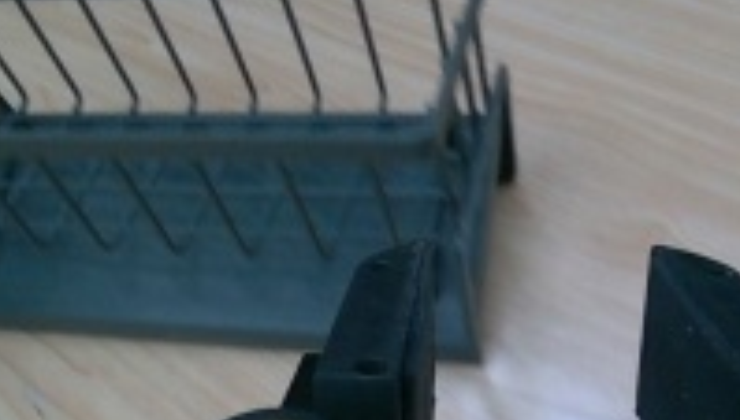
(1) how far away is the basket located at (150, 191) from the camera in this shot
[inches] Answer in a sentence.
Solution: The basket located at (150, 191) sits 13.4 inches from the camera.
(2) how far away is the point at (682, 176) from the camera in this shot
[inches] Answer in a sentence.
Solution: The point at (682, 176) sits 12.4 inches from the camera.
(3) how far away is the point at (500, 291) from the camera in this shot
[inches] Answer in a sentence.
Solution: The point at (500, 291) sits 11.6 inches from the camera.
